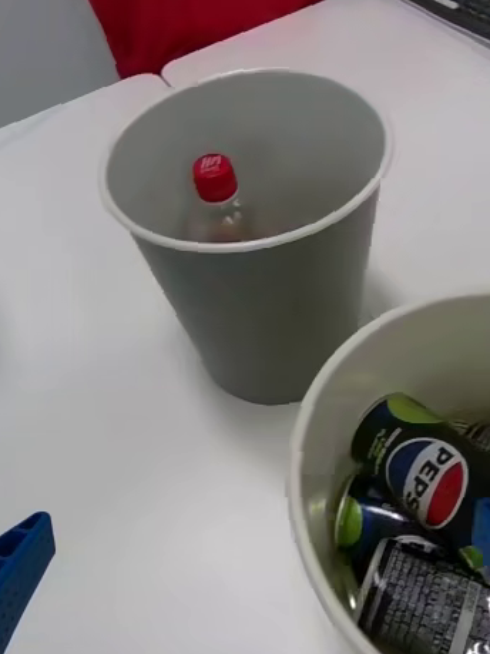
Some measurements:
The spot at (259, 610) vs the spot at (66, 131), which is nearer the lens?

The spot at (259, 610).

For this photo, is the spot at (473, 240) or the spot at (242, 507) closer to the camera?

The spot at (242, 507).

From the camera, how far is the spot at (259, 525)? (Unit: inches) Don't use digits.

Eighteen inches.

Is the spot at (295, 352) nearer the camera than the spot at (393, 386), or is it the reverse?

The spot at (393, 386).

